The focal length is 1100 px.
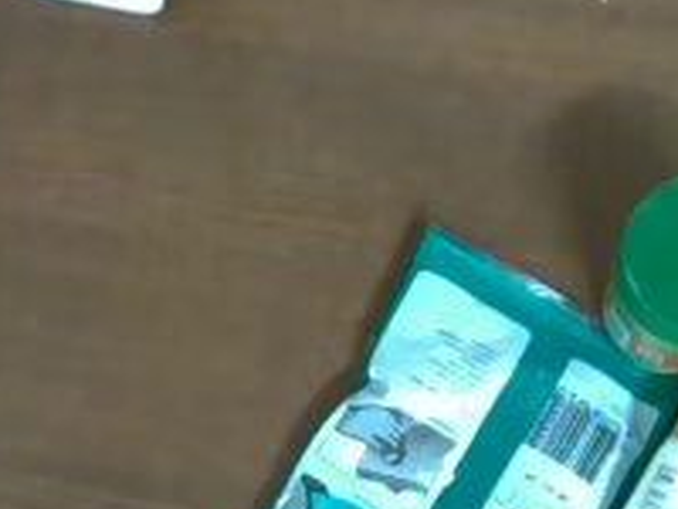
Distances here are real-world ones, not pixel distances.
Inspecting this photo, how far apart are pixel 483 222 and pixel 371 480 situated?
0.447 ft

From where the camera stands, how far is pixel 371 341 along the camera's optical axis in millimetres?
520

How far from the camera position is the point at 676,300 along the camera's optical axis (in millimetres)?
420

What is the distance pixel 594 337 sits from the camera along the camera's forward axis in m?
0.498

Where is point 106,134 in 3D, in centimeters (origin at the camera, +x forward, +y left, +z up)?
(57.4, 11.4, 5.9)

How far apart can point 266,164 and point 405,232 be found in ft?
0.256

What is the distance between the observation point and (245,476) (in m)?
0.509

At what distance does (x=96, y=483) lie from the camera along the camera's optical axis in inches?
20.40

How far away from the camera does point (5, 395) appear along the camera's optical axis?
53.8cm

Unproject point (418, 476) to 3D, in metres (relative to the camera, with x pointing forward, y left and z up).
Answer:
(0.483, -0.036, -0.099)

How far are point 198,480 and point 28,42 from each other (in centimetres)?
24.7

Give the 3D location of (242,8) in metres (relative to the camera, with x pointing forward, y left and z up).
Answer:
(0.586, 0.047, 0.125)

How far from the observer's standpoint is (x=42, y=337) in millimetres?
545

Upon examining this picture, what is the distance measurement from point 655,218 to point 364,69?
0.192 meters

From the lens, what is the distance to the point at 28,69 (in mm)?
592

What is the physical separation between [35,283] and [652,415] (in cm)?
30.2

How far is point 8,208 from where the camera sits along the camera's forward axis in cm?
56.8
